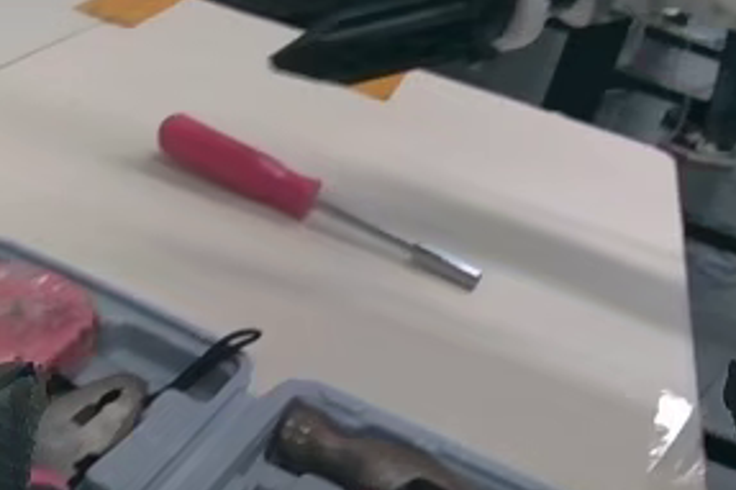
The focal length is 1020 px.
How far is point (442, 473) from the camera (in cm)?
31.2
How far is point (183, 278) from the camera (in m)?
0.41
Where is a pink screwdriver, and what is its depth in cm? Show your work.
Location: (198, 147)
Endpoints: (159, 128), (476, 286)
Size in pixels = sqrt((476 - 159)^2 + (286 - 128)^2) = 354 px
Actual size ≈ 17.0 cm
Distance from the camera = focal length * actual size / size in pixels = 1020 * 17.0 / 354 = 49.0 cm
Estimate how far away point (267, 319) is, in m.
0.40
